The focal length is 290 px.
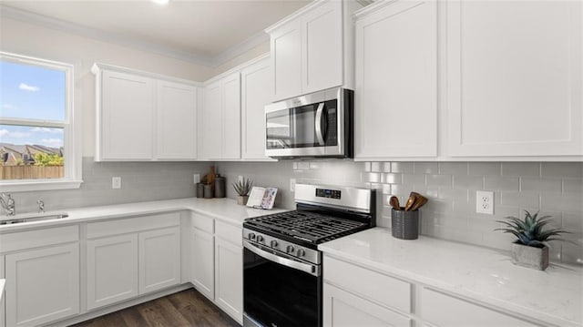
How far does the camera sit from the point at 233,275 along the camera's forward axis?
2.38 metres

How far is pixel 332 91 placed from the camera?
1.89 metres

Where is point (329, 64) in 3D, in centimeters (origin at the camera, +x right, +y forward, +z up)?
(25, 192, 65)

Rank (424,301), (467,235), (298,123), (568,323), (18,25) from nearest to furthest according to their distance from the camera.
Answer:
(568,323)
(424,301)
(467,235)
(298,123)
(18,25)

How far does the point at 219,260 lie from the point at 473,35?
7.85 feet

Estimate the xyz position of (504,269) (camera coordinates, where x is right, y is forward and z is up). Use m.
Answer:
(0.94, 1.29, -0.47)

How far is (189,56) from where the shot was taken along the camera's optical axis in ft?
12.1

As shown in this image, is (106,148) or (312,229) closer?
(312,229)

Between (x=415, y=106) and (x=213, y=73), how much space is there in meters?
3.05

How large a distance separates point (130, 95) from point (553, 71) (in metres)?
3.25

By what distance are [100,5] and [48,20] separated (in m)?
0.67

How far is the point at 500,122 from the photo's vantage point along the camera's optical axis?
129 cm

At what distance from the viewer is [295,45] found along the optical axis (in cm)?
215

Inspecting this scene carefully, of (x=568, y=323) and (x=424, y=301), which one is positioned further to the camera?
(x=424, y=301)

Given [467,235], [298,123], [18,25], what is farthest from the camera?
[18,25]

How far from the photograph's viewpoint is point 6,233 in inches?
83.7

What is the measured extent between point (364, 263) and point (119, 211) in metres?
2.33

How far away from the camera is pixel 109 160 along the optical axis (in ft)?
9.50

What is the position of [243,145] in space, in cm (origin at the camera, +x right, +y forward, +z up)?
(-47, 290, 18)

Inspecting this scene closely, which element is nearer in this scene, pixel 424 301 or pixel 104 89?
pixel 424 301

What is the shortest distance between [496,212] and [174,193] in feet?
10.7

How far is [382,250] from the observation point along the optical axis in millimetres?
1539

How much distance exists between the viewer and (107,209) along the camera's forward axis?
282 cm
